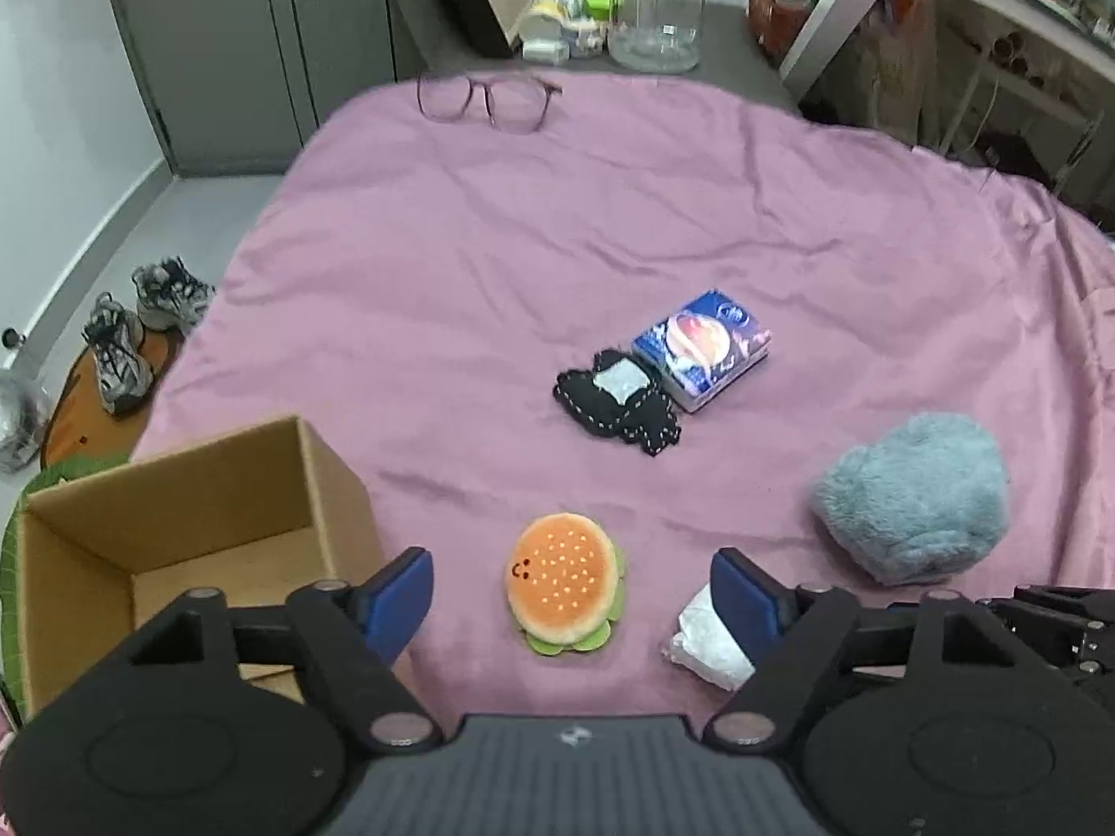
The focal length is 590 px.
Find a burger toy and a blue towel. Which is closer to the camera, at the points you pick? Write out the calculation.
Burger toy: at (564, 573), depth ≈ 24.9 cm
Blue towel: at (917, 502), depth ≈ 22.0 cm
Compare the depths: 22.0 < 24.9
Answer: blue towel
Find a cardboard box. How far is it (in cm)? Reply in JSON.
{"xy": [254, 512], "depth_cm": 24.7}
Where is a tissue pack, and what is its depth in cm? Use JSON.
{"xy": [707, 343], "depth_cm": 33.3}
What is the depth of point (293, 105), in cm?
106.8
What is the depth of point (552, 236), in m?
0.396
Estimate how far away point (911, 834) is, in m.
0.038
